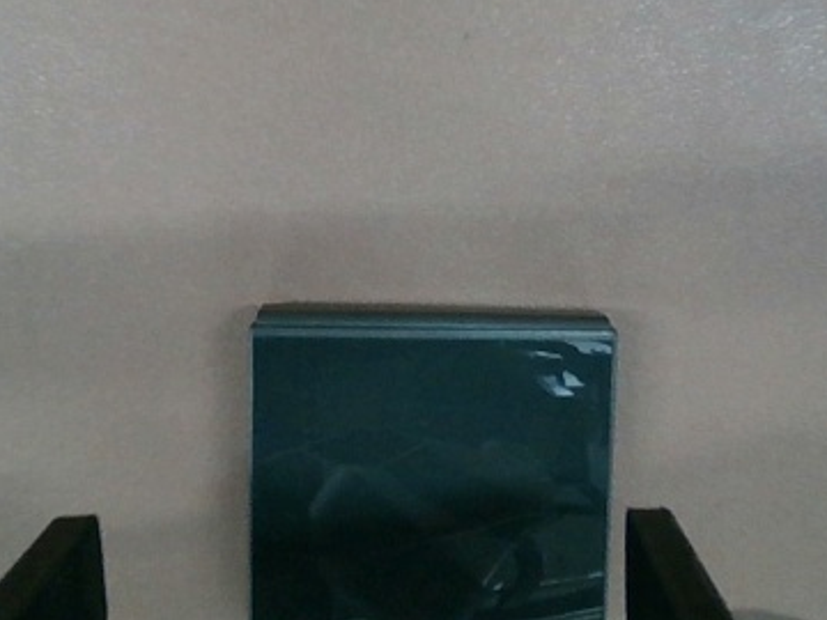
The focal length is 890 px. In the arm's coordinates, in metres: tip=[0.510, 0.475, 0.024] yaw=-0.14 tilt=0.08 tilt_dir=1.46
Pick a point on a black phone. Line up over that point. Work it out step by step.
Black phone: at (430, 510)
Where the gripper would land: (366, 519)
Error right in the picture ≈ 0.012 m
Error up in the picture ≈ 0.002 m
Picture right, in the arm's axes = (cos(yaw), sin(yaw)) = (cos(-0.14), sin(-0.14)) = (0.990, -0.140)
Picture up, in the arm's axes = (-sin(yaw), cos(yaw)) = (0.140, 0.990)
Move = error right · picture right + error up · picture up = 0.012 · (0.990, -0.140) + 0.002 · (0.140, 0.990) = (0.012, 0.000) m
New position = tip + move = (0.510, 0.475) + (0.012, 0.000) = (0.522, 0.475) m
Length of the move = √(0.012² + 0.000²) = 0.012 m
Lined up before moving (within 0.02 m)? 0.012 < 0.02, so yes
